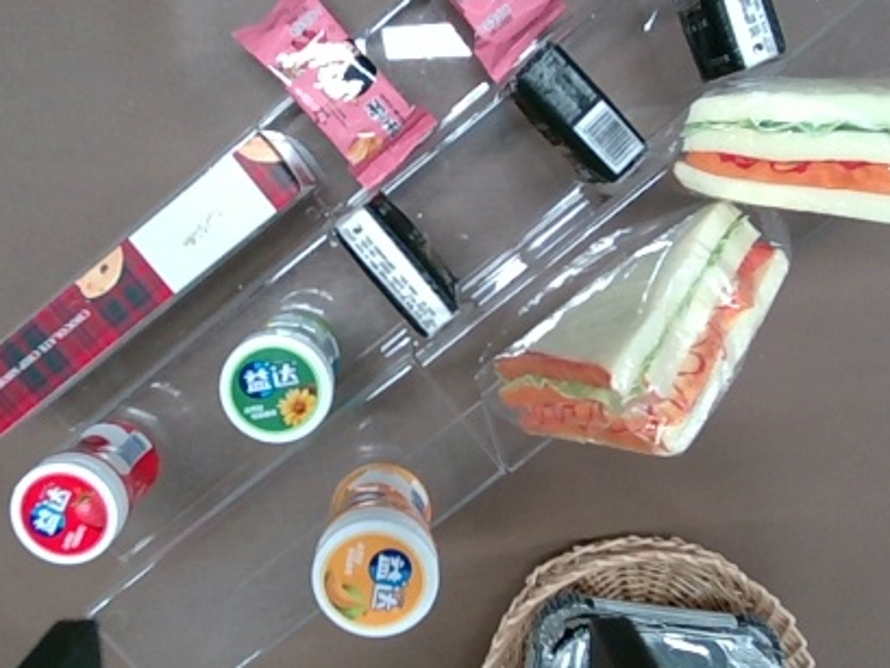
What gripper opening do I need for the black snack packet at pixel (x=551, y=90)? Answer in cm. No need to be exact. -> 3 centimetres
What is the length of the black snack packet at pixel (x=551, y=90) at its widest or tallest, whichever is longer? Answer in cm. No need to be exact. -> 7 centimetres
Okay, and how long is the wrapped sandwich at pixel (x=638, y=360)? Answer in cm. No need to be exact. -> 15 centimetres
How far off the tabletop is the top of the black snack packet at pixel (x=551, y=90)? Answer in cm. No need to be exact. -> 14 centimetres
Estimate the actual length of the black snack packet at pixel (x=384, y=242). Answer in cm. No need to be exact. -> 7 centimetres
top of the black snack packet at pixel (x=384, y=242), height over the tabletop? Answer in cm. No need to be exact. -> 15 centimetres
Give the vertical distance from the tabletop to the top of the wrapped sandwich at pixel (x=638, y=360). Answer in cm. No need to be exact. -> 25 centimetres
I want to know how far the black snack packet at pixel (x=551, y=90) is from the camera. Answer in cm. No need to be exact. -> 41 centimetres
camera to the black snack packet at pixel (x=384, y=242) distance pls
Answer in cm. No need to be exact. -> 42 centimetres
